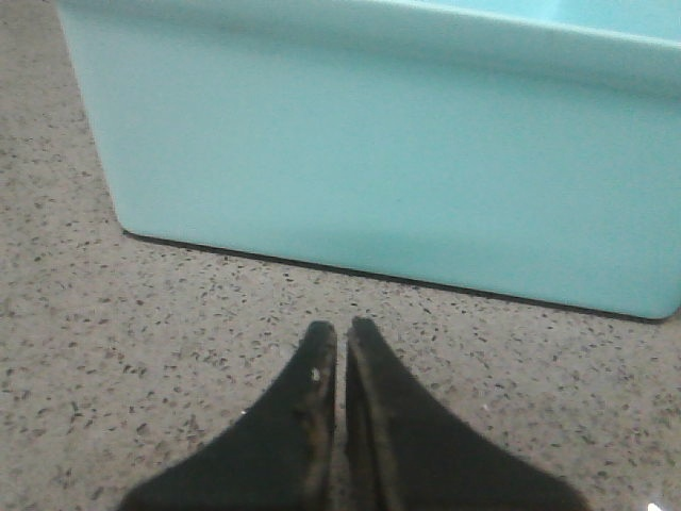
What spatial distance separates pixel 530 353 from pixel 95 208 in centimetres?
18.5

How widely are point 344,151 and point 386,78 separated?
2.8 cm

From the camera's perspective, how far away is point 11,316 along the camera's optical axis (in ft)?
0.57

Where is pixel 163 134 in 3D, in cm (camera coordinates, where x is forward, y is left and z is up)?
(17.7, 6.0, 3.3)

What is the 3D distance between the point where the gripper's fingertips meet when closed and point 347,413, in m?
0.01

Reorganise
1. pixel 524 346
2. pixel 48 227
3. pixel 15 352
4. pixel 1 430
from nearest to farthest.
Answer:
1. pixel 1 430
2. pixel 15 352
3. pixel 524 346
4. pixel 48 227

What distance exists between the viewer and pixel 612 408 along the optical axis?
0.17 meters

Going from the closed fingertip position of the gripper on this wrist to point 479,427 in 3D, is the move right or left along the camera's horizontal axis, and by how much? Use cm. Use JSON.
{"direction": "right", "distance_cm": 4.2}

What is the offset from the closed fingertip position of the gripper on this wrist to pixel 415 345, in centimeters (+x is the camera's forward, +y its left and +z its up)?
(6.7, -2.6, -0.6)

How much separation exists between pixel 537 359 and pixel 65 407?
0.497ft

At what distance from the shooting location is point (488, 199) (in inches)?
6.96

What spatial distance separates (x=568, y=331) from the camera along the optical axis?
0.650 feet

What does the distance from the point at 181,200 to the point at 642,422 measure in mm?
173

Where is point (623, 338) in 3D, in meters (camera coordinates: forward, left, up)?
(0.199, -0.106, -0.039)

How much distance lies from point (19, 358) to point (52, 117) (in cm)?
17.2

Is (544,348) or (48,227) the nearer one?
(544,348)

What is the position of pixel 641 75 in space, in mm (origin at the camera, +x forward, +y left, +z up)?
(147, -83, 44)

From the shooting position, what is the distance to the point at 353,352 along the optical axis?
3.76 inches

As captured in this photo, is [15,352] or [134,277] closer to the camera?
[15,352]

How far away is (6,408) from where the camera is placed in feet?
0.48

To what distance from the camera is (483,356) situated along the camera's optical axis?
0.18m

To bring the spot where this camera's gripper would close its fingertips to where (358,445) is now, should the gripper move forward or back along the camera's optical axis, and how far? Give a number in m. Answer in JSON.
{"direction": "back", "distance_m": 0.022}

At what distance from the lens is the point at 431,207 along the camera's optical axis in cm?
18.1

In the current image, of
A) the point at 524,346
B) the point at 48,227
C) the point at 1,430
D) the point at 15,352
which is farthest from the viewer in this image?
the point at 48,227

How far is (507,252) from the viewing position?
19.0 cm
